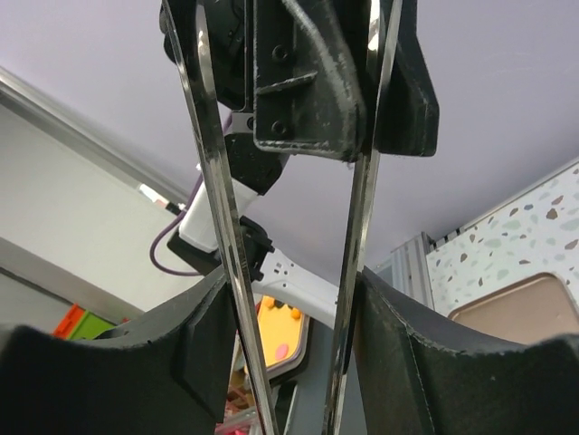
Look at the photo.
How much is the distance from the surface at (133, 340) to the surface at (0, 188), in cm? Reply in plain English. About 273.8 cm.
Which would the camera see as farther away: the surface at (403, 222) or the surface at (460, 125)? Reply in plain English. Looks like the surface at (403, 222).
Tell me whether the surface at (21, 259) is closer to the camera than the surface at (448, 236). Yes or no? No.
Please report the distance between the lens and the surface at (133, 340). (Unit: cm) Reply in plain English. Close to 6.5 cm.
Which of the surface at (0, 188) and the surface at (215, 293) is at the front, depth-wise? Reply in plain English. The surface at (215, 293) is closer to the camera.
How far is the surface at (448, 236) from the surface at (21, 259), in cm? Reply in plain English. My estimate is 241.8 cm.
